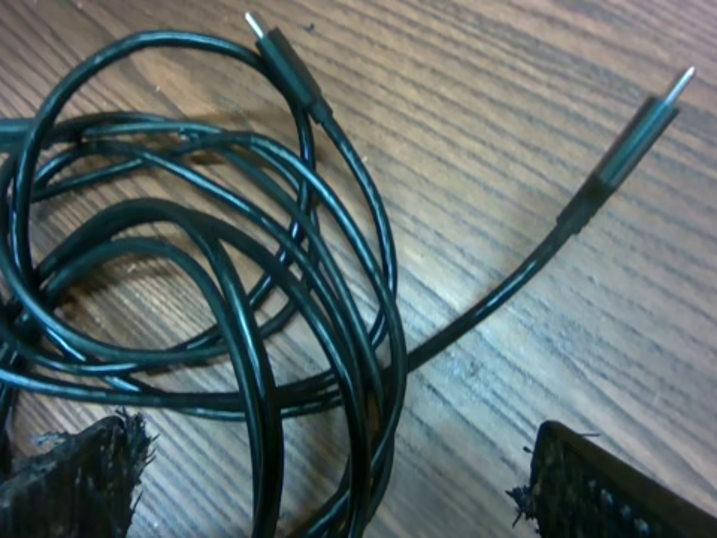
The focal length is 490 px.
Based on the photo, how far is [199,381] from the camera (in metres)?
0.15

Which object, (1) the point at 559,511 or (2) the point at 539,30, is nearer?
(1) the point at 559,511

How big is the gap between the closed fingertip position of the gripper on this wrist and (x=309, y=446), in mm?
55

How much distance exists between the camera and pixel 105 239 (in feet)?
0.50

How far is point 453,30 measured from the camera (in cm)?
18.4

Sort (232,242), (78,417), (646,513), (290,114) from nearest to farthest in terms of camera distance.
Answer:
(646,513) → (232,242) → (78,417) → (290,114)

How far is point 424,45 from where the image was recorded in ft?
0.60

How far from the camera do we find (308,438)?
5.74 inches

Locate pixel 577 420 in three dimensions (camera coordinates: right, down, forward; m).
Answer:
(0.065, 0.045, 0.146)

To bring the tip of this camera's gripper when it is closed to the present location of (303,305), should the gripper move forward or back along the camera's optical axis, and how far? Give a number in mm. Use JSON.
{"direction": "forward", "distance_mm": 29}

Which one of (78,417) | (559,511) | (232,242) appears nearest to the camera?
(559,511)

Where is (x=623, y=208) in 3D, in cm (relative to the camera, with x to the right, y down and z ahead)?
(8.8, -2.0, 16.4)

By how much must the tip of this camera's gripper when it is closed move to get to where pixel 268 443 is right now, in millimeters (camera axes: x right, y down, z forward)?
(-16, 4, 11)

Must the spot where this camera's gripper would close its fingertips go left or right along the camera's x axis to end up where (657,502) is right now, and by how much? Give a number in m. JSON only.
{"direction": "right", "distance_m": 0.043}

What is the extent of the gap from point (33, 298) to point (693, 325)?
195 millimetres

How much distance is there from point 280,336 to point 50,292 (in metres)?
0.07

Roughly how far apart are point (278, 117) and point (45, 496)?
143mm

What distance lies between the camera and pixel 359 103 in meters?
0.18

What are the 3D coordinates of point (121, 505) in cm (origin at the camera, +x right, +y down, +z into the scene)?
(-4.2, 4.2, 8.4)

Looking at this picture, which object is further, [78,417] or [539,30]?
[539,30]

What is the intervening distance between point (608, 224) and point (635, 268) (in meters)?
0.02

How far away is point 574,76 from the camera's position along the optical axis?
17.8 centimetres

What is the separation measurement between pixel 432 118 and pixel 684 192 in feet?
0.29

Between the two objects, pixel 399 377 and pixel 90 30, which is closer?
pixel 399 377

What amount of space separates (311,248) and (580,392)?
0.09m

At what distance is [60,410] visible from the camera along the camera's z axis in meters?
0.15

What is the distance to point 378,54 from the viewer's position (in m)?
0.18
